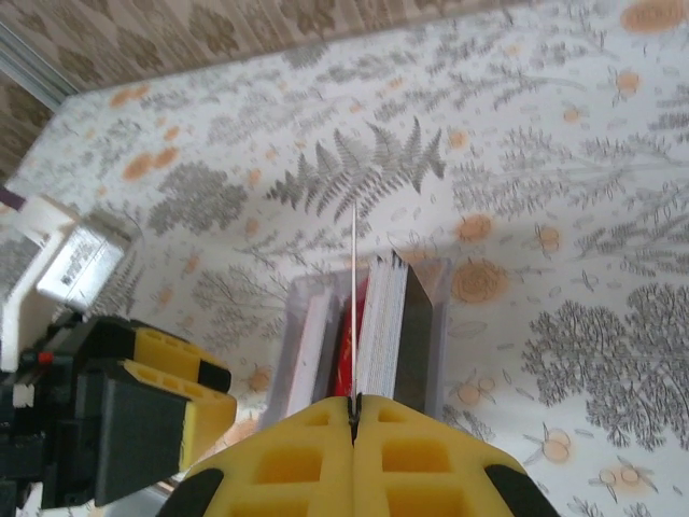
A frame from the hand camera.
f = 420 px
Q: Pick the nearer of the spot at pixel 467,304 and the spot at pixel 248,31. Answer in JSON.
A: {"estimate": "spot at pixel 467,304"}
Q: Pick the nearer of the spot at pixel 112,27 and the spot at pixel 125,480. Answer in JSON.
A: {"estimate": "spot at pixel 125,480"}
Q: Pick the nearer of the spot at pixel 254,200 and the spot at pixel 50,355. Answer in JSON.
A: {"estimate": "spot at pixel 50,355"}
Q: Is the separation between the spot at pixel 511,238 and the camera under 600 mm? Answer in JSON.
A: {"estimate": true}
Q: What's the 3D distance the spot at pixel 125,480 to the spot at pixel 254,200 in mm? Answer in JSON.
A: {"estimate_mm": 240}
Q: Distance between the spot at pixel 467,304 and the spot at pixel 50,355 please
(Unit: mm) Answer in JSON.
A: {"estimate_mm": 217}
